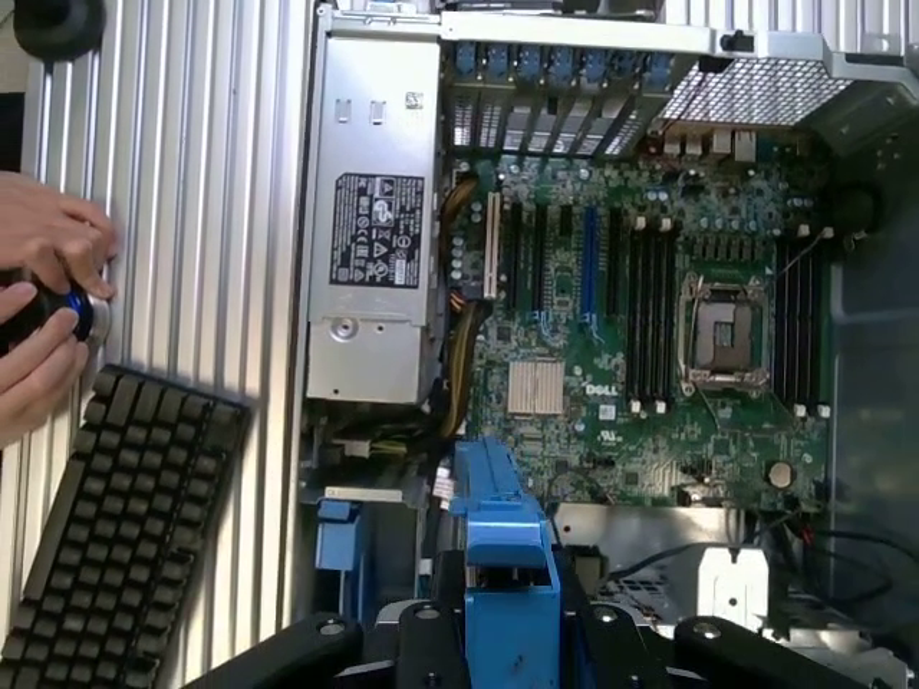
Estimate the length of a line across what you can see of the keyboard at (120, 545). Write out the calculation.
Physical span ≈ 12.1 cm
Endpoints: (47, 520), (192, 570)
Span in pixels = √((192 - 47)² + (570 - 520)²) = 153 px
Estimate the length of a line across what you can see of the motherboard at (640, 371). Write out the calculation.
Physical span ≈ 29.1 cm
Endpoints: (638, 157), (642, 504)
Span in pixels = √((642 - 638)² + (504 - 157)²) = 347 px
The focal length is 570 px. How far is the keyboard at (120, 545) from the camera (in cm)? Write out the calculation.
Distance from the camera = focal length · physical span / span in pixels = 570 · 12.1 / 153 = 45.1 cm
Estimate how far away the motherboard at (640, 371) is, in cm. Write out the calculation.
Distance from the camera = focal length · physical span / span in pixels = 570 · 29.1 / 347 = 47.8 cm
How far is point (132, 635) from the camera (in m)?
0.438
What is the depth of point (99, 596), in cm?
43.8
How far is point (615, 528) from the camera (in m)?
0.469
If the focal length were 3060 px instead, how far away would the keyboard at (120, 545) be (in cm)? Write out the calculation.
Distance from the camera = focal length · physical span / span in pixels = 3060 · 12.1 / 153 = 242.0 cm
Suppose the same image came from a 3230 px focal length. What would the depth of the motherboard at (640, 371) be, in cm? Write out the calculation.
Distance from the camera = focal length · physical span / span in pixels = 3230 · 29.1 / 347 = 270.9 cm
